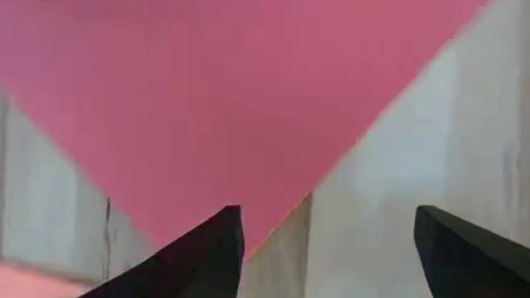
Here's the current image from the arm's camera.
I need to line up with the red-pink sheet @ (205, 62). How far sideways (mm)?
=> left by 45
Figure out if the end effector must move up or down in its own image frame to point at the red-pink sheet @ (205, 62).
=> up
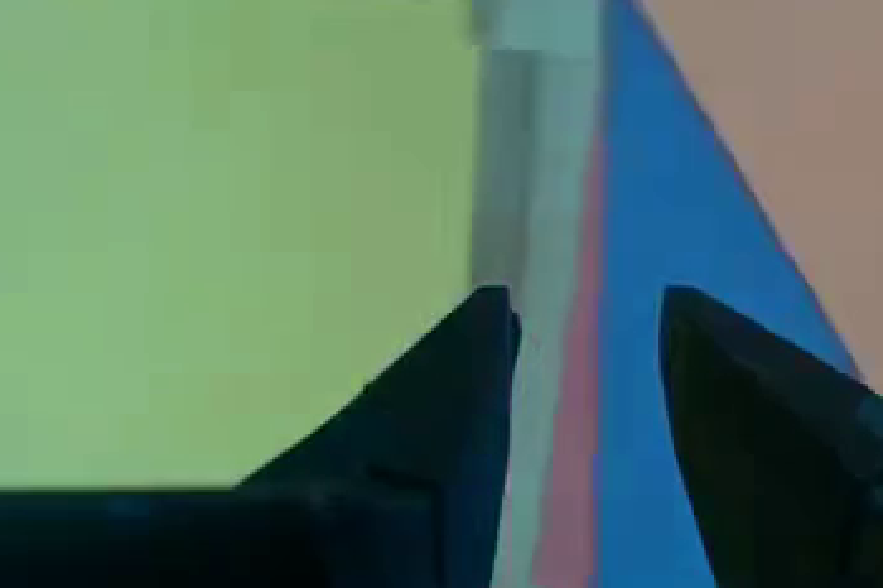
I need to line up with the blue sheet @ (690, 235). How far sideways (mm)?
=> right by 63
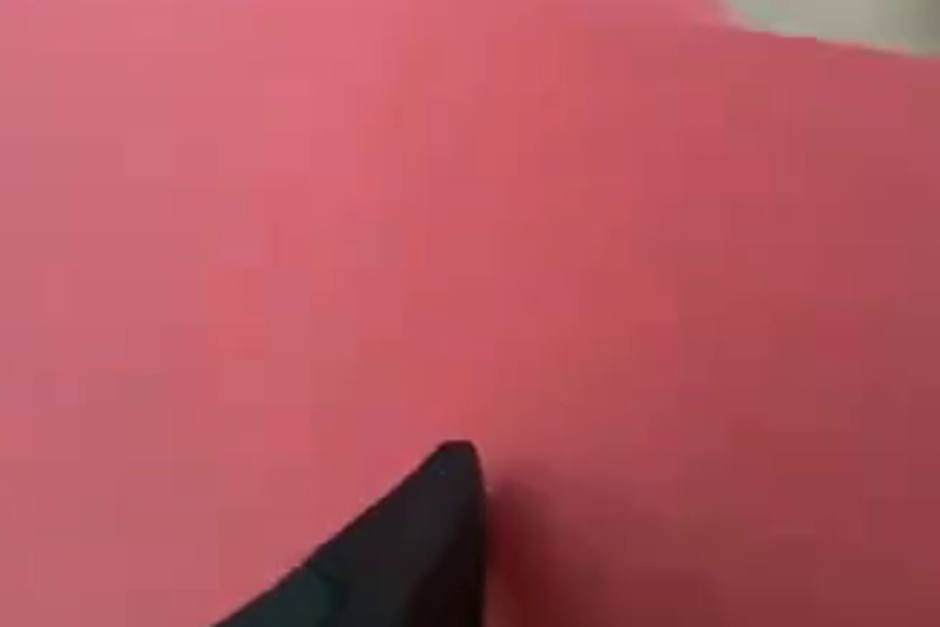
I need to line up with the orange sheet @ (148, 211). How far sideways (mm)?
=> left by 83
